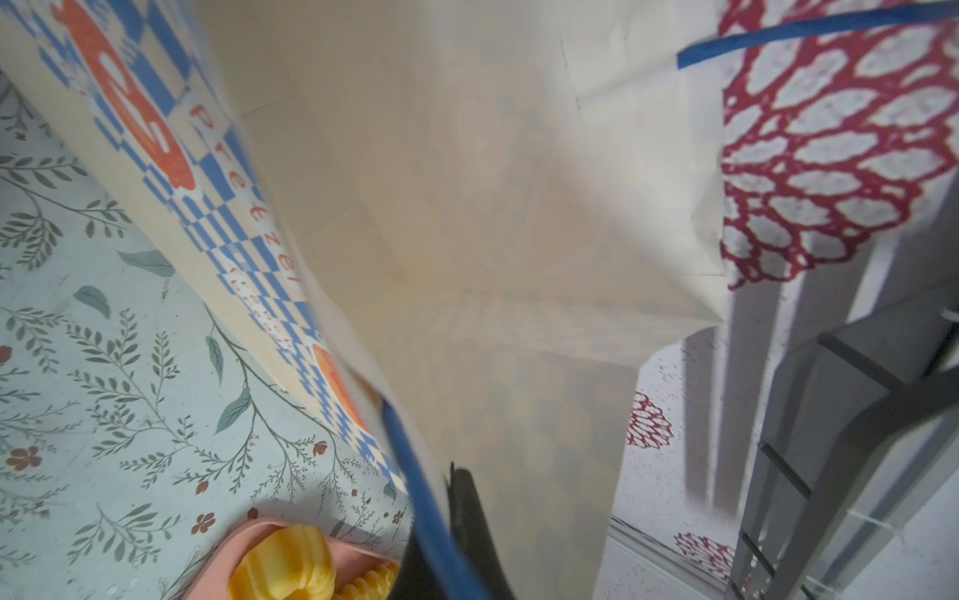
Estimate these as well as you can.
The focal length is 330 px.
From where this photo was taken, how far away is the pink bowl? 39.6 cm
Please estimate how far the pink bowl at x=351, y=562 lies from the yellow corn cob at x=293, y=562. 12.2 cm
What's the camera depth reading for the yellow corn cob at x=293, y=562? 29.9 cm
